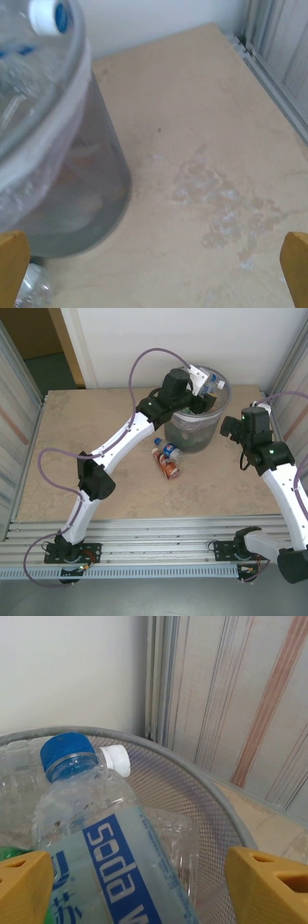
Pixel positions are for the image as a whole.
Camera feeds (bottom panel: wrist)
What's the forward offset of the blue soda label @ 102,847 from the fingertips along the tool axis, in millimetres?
Around 9 mm.
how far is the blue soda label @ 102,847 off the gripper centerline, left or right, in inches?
0.6 in left.
